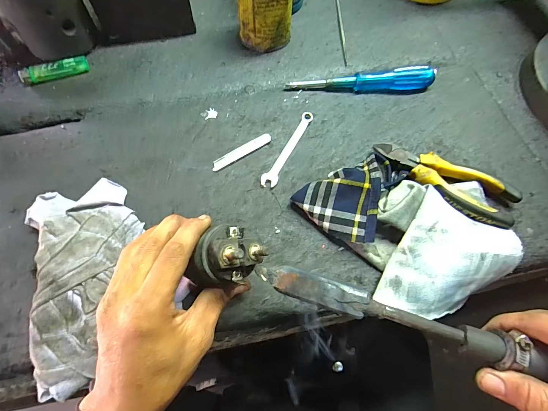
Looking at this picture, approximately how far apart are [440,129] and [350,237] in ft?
0.657

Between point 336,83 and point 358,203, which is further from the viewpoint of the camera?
point 336,83

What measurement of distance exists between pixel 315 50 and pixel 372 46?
0.281 feet

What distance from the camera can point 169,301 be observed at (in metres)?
0.206

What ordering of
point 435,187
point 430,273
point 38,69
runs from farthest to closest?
1. point 38,69
2. point 435,187
3. point 430,273

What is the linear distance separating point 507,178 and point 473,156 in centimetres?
4.3

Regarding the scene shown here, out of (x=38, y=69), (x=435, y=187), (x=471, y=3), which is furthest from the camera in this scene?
(x=471, y=3)

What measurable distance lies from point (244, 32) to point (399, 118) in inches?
9.39

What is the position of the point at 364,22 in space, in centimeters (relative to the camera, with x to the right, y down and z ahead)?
(13.9, -28.2, 45.6)

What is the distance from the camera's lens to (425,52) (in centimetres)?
43.4

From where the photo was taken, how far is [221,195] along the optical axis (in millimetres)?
332

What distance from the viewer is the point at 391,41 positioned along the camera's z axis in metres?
0.441

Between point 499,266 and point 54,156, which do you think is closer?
point 499,266

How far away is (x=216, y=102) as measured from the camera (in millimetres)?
380

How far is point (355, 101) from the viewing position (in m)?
0.393

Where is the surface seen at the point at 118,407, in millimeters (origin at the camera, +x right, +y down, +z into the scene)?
(-105, 137, 200)

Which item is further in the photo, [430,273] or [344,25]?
[344,25]

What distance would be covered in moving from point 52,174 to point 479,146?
0.504m

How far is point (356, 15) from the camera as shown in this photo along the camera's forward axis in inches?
18.21

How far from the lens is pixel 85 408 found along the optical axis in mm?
212

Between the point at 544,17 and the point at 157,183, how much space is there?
0.649 m

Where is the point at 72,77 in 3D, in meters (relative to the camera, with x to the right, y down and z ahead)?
(-0.265, -0.169, 0.389)

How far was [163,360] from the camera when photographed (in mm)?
203
